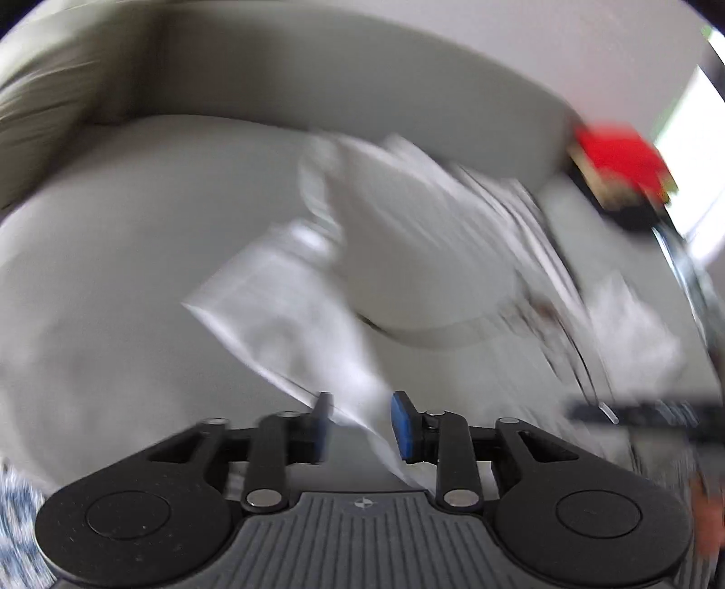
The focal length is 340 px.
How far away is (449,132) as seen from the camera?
510mm

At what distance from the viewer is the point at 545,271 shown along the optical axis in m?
0.398

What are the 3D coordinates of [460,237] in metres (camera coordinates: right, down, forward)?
(0.109, -0.098, 0.375)

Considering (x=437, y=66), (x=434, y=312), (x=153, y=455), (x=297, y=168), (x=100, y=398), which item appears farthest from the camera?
(x=437, y=66)

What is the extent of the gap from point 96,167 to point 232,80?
304mm

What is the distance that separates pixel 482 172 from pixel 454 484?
1.963 feet

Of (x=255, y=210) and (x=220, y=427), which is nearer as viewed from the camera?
(x=220, y=427)

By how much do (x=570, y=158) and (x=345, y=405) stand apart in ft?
2.268

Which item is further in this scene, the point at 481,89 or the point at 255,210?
the point at 481,89

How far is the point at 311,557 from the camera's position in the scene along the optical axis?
0.148ft

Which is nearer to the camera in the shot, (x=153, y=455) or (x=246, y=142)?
(x=153, y=455)

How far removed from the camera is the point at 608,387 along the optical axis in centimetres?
27.9

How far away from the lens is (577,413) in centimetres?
23.4

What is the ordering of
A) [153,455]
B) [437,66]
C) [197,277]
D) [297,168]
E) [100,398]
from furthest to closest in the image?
[437,66] > [297,168] > [197,277] > [100,398] > [153,455]

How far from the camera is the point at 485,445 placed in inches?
3.52

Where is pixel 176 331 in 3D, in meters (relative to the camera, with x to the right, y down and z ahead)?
(-0.119, 0.007, 0.188)

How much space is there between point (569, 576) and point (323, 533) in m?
0.043

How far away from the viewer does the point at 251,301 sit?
8.51 inches

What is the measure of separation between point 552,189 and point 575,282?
0.243m

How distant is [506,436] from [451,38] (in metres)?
0.652

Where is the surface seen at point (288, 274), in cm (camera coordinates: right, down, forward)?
(-5.6, -3.4, 23.5)

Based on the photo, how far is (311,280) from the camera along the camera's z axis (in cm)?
23.3

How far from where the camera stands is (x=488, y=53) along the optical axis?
1.461 feet
